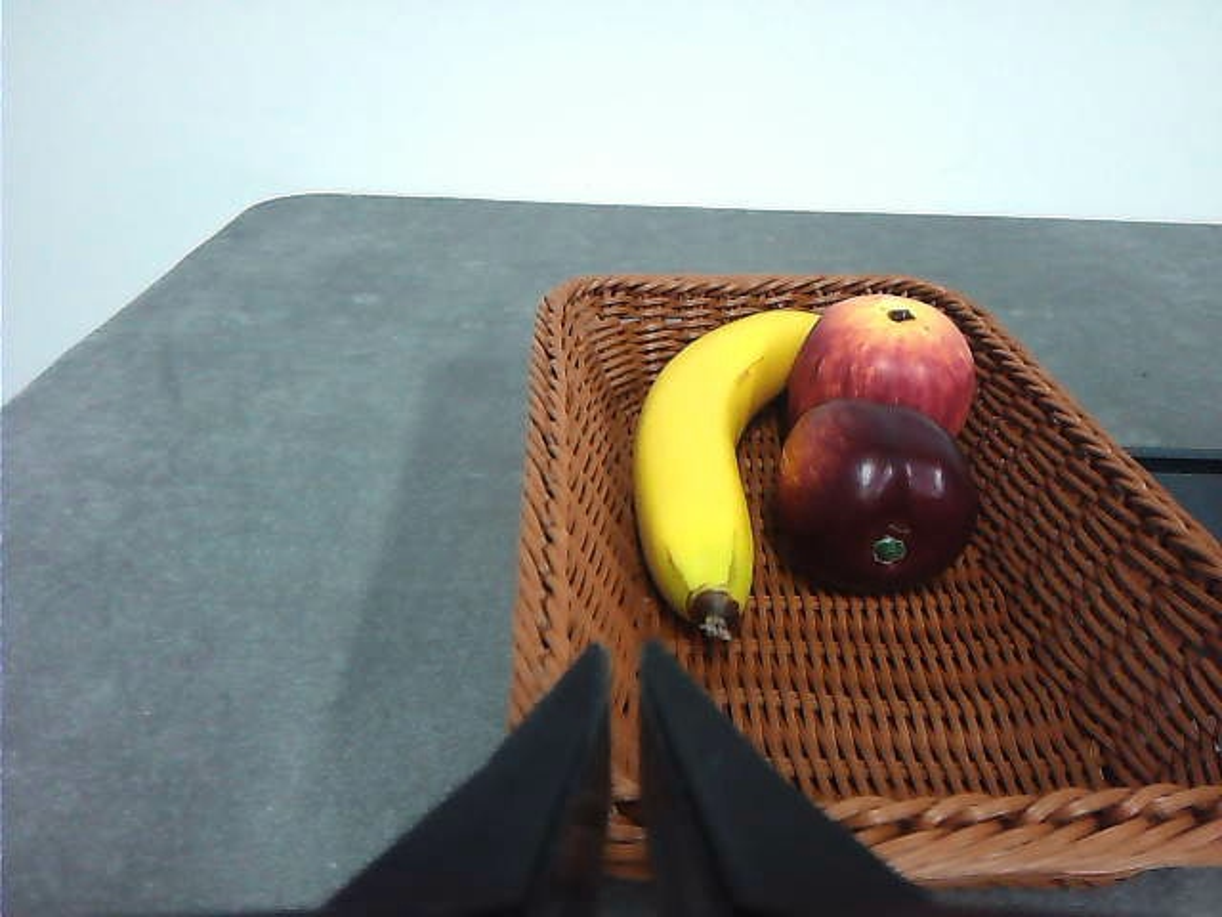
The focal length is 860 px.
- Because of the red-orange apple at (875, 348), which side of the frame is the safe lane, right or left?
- left
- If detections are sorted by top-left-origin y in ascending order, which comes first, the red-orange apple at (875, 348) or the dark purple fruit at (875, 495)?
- the red-orange apple
